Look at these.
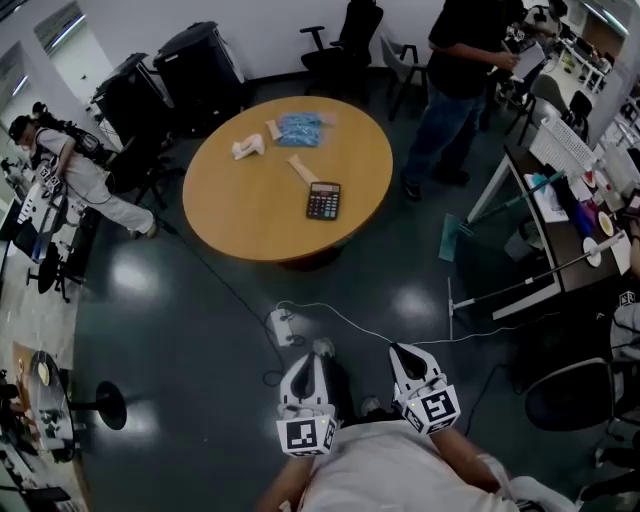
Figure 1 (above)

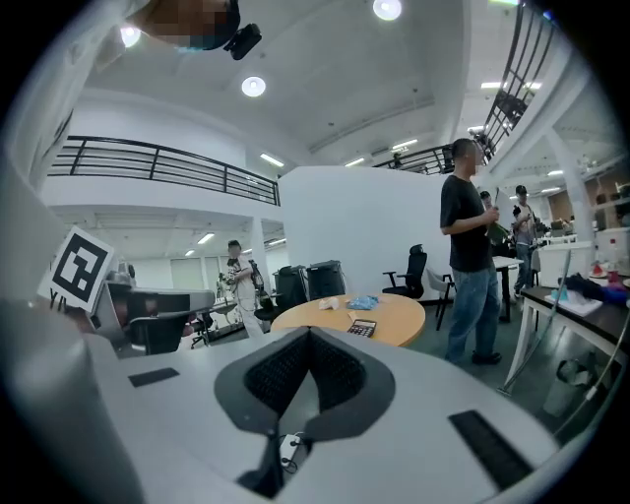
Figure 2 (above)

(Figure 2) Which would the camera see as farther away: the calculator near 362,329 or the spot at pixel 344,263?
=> the spot at pixel 344,263
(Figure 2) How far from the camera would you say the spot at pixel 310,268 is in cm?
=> 250 centimeters
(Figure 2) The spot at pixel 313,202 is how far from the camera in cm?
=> 329 centimeters
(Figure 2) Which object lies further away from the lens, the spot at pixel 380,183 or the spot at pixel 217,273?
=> the spot at pixel 217,273
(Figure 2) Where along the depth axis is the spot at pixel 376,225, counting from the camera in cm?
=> 262 centimeters
